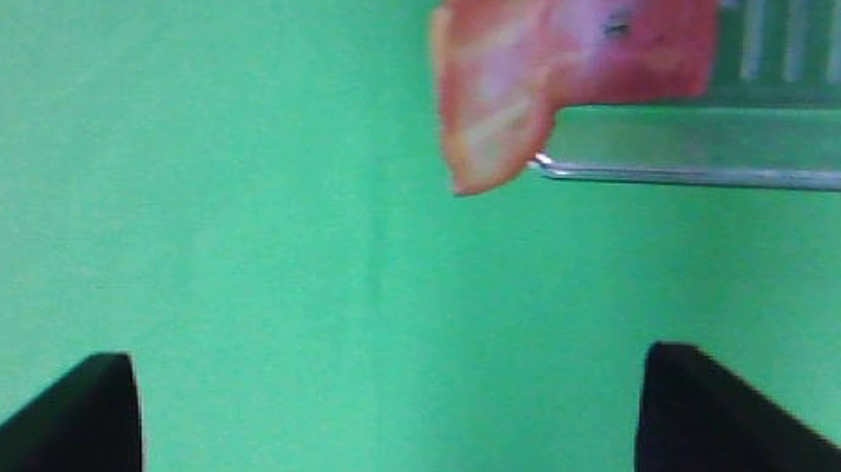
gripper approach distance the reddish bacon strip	143 mm
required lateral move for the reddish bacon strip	right
